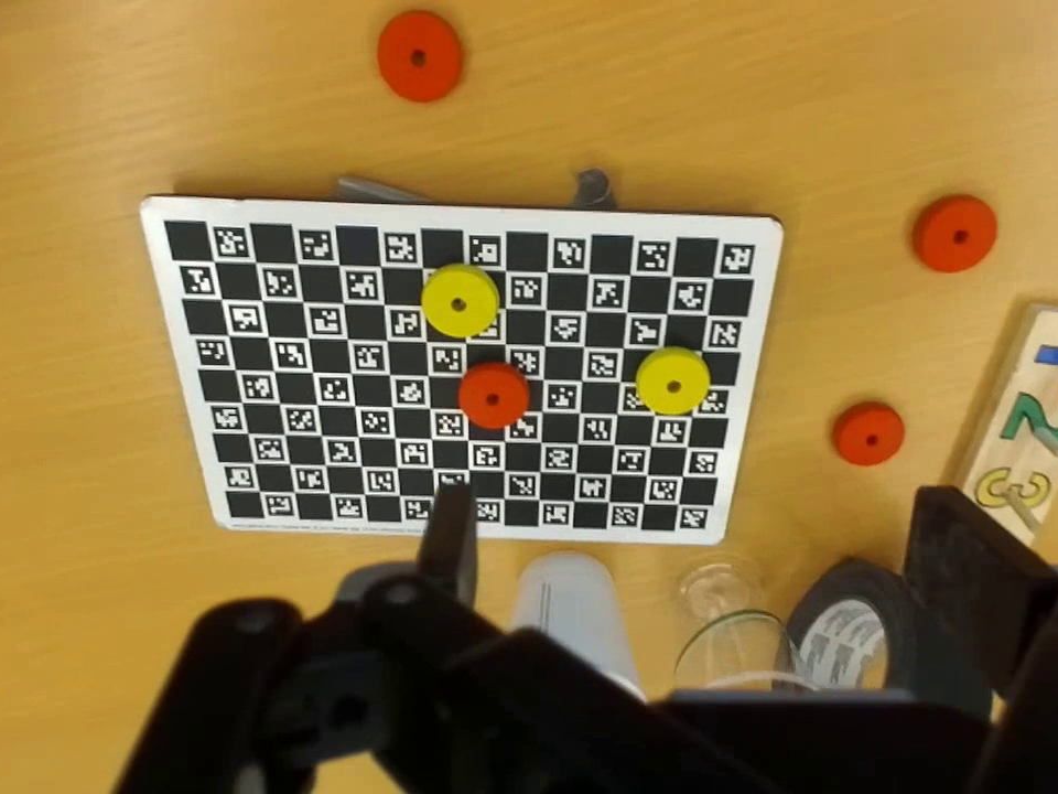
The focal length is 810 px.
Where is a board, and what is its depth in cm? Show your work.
Position in the image: (322, 371)
Edge pixels: (177, 361), (754, 381)
Apparent span = sqrt((754 - 177)**2 + (381 - 361)**2) = 577 px
Real span ~ 29.8 cm
Depth = focal length * real span / apparent span = 810 * 29.8 / 577 = 41.8 cm
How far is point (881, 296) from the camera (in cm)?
41.2
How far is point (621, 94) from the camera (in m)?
0.368
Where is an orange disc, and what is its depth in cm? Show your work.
Position in the image: (871, 422)
Edge pixels: (834, 445), (901, 423)
Apparent span = sqrt((901 - 834)**2 + (445 - 423)**2) = 71 px
Real span ~ 3.7 cm
Depth = focal length * real span / apparent span = 810 * 3.7 / 71 = 42.2 cm
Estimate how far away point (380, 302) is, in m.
0.397
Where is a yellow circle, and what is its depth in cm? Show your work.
Position in the image: (675, 376)
Edge pixels: (636, 381), (710, 381)
Apparent span = 710 - 636 = 74 px
Real span ~ 3.7 cm
Depth = focal length * real span / apparent span = 810 * 3.7 / 74 = 40.5 cm
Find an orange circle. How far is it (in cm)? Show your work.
Position in the image: (420, 45)
Edge pixels: (377, 56), (462, 56)
Apparent span = 462 - 377 = 85 px
Real span ~ 3.7 cm
Depth = focal length * real span / apparent span = 810 * 3.7 / 85 = 35.3 cm
